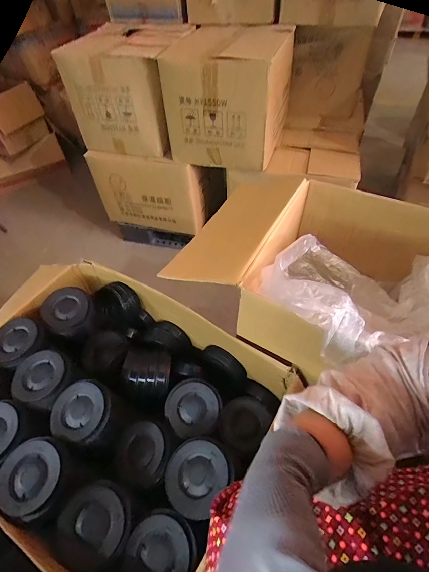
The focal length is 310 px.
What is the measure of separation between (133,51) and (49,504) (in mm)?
1437

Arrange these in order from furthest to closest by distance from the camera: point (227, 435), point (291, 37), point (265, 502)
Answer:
point (291, 37) > point (227, 435) > point (265, 502)

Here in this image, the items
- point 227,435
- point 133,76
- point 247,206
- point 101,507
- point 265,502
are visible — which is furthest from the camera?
point 247,206

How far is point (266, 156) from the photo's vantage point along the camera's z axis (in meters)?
1.510

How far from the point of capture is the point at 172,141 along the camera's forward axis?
142.9 centimetres

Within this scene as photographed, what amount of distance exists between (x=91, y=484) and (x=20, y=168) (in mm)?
2374

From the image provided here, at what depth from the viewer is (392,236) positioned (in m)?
0.869

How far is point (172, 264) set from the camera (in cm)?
204.4

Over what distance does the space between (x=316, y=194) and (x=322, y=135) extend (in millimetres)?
1156

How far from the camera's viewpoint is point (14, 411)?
605 millimetres

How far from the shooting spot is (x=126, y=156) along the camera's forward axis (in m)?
1.539

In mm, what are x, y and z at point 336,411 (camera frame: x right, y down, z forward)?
(111, 114, 282)

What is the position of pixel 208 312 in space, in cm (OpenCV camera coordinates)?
(-3.5, 14.6, 171.1)

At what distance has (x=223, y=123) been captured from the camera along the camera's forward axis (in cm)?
132.0

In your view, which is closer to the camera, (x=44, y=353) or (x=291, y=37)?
(x=44, y=353)

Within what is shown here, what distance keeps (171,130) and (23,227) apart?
1362 mm

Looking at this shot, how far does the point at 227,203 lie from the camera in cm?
175.1

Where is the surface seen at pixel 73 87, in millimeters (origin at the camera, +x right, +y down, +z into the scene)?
(-609, -854, 1335)

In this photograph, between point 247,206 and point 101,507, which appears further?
point 247,206

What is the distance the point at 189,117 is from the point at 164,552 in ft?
4.628

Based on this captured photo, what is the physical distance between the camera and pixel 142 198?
5.553 ft

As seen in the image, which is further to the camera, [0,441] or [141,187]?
[141,187]

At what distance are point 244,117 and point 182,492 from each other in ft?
4.267
